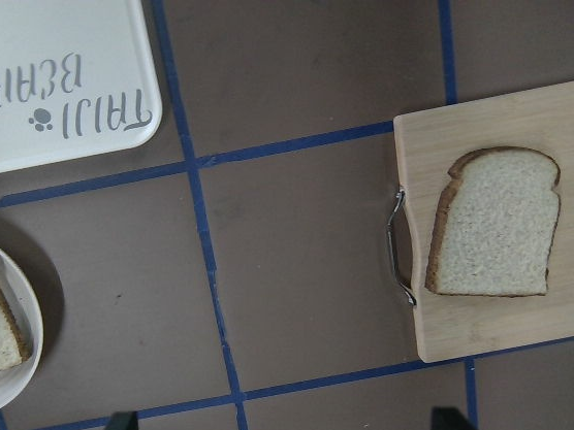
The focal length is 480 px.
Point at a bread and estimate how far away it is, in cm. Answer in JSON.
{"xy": [499, 203], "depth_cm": 42.7}
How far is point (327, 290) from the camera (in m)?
0.464
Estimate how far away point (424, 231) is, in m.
0.436
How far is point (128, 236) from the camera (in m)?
0.448
